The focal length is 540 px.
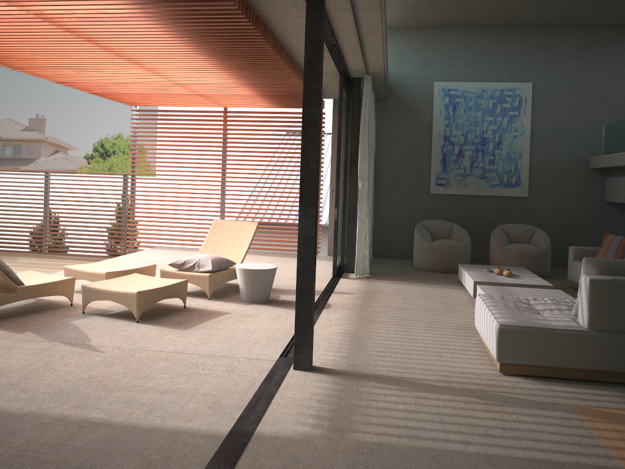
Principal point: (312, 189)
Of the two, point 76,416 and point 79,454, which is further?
point 76,416

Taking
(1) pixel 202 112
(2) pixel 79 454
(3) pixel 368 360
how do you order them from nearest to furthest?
(2) pixel 79 454
(3) pixel 368 360
(1) pixel 202 112

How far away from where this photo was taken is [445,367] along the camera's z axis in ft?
13.1

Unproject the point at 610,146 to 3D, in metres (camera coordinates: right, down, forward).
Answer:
(5.06, -0.73, 9.15)

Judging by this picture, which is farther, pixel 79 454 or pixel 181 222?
pixel 181 222

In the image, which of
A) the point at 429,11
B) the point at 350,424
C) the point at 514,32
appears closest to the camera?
the point at 350,424

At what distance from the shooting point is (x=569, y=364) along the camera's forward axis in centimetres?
376

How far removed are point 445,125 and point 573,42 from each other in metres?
2.64

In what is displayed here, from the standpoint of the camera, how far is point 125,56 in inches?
252

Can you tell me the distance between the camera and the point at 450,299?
647 cm

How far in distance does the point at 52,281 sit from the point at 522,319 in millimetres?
4343

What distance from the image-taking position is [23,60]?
22.3 ft

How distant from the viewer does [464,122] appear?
9843 millimetres

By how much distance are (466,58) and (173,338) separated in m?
7.56

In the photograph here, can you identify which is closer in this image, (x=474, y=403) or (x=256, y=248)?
(x=474, y=403)

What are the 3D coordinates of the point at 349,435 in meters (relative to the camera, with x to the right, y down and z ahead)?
(0.20, 1.30, 2.85)

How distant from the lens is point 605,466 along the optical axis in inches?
103

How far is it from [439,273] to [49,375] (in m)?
6.12

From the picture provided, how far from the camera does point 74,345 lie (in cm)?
426

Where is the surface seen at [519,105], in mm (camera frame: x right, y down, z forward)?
(3724, -1496, 9694)

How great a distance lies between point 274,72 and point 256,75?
0.37m

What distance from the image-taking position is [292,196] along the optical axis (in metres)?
10.4

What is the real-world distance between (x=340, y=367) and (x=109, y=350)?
5.86 ft
